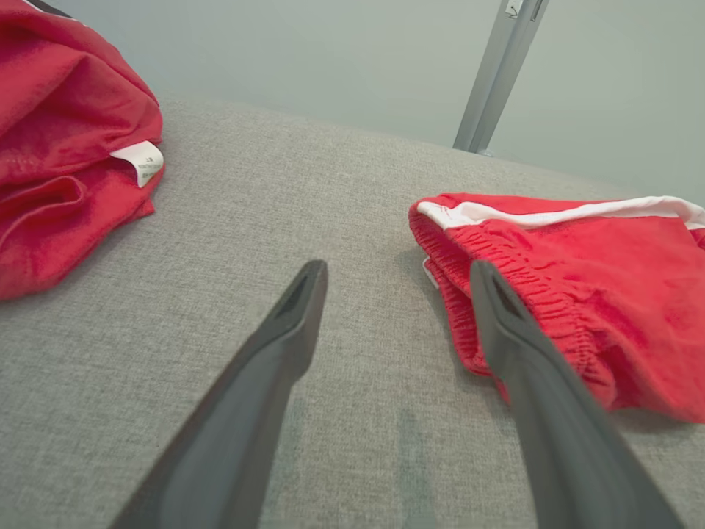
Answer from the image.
- grey metal post (x, y): 498,73
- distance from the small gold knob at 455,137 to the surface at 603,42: Not in this picture
- the surface at 68,270 ↔ the surface at 109,225 distance: 1 inch
- the surface at 81,244 depth (from camera): 7 inches
